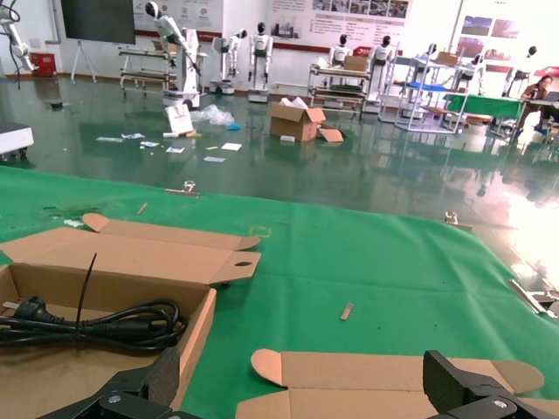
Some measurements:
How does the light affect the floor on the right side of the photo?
Bright light reflects off the glossy floor there, leaving a washed-out patch of glare.

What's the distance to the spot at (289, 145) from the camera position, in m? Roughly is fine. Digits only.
4.1

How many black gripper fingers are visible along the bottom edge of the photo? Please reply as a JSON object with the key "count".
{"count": 2}

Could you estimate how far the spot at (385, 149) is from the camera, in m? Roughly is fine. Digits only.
4.3

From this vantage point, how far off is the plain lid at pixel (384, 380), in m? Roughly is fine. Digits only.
0.3

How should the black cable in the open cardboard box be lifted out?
Grasp the coiled bundle as a whole and lift it slowly so that it does not unravel or snag on the box.

